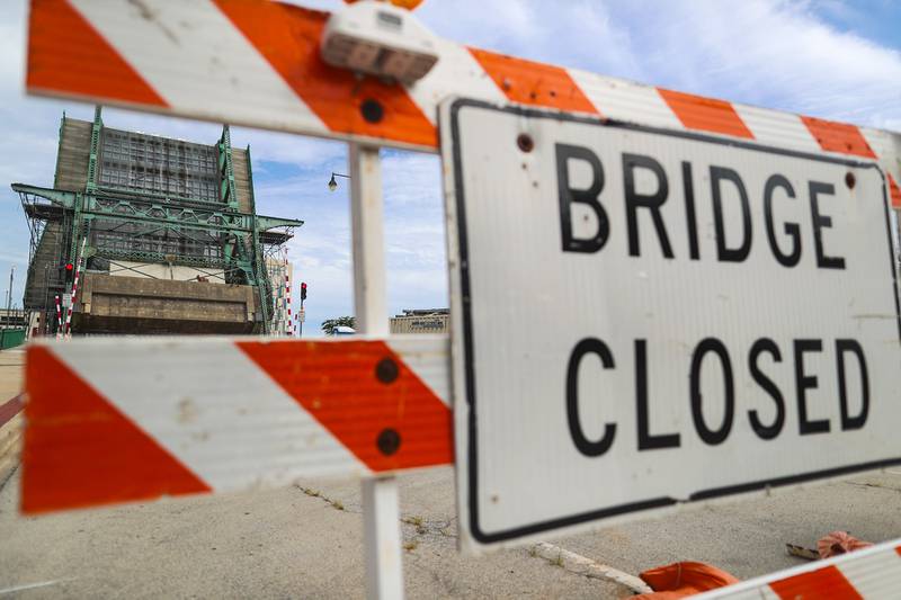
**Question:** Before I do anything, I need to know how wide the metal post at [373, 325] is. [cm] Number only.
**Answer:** 4

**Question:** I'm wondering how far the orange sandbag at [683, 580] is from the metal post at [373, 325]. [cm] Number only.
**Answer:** 134

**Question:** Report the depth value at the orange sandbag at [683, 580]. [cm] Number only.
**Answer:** 189

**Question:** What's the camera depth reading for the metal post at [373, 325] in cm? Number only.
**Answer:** 110

